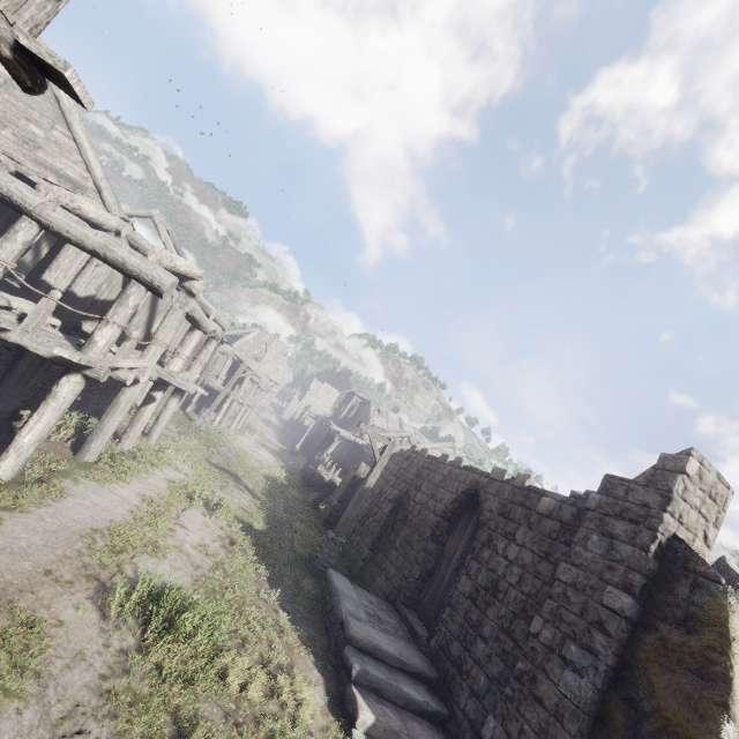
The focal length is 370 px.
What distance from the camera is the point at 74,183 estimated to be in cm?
991

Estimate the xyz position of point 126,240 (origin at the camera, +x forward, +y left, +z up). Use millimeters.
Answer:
(10070, 6624, 3509)

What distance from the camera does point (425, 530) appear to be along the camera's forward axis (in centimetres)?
1175

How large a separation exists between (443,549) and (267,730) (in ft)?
22.6

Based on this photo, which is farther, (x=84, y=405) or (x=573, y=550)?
(x=84, y=405)

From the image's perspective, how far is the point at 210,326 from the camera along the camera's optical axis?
1284 cm

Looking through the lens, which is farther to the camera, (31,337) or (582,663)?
(31,337)

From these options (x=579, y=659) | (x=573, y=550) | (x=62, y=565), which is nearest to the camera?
(x=62, y=565)

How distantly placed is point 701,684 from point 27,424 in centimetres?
1136

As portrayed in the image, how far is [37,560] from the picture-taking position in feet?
17.1

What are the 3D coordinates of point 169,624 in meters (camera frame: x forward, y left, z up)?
(5.34, 2.89, -3.68)

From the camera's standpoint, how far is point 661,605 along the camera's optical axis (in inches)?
221

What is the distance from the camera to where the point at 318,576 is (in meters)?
11.3

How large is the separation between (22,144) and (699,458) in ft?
55.4

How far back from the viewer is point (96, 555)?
5973mm

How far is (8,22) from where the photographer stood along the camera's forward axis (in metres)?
3.63

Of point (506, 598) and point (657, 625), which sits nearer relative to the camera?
point (657, 625)

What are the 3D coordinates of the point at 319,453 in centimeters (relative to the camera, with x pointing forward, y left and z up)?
(3052, 415, -691)

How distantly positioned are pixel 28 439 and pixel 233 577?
4.85 metres

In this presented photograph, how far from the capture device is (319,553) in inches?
456

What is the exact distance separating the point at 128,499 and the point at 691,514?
36.2 ft

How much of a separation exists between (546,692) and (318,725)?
12.0 feet

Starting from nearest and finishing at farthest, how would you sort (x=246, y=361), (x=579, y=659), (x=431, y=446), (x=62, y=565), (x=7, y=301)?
(x=62, y=565), (x=579, y=659), (x=7, y=301), (x=431, y=446), (x=246, y=361)
